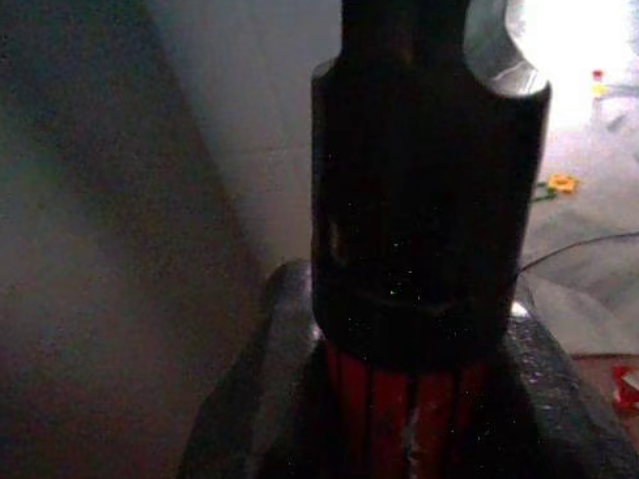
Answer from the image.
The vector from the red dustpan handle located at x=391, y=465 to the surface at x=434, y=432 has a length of 0.8 cm.
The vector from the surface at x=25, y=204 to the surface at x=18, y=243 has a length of 3.2 cm.
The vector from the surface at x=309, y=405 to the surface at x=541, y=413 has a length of 2.6 cm.
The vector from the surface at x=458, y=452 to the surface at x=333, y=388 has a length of 1.9 cm.
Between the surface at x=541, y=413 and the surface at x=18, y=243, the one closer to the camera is the surface at x=541, y=413.
